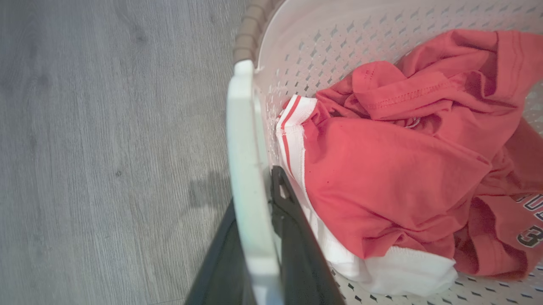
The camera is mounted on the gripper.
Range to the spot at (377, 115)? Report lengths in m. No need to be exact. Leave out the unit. 0.17
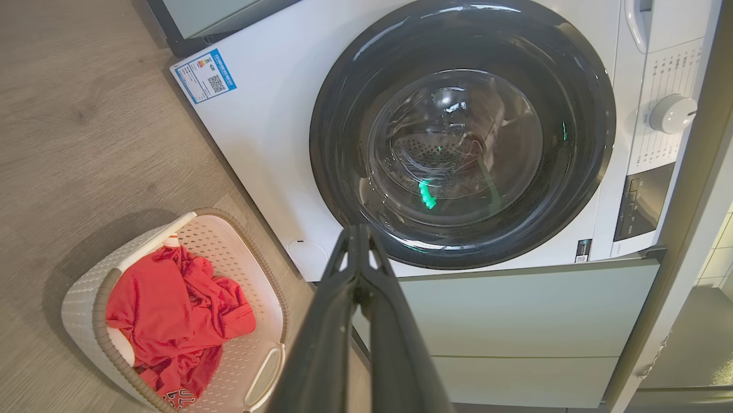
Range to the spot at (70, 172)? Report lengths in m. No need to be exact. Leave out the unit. 0.37
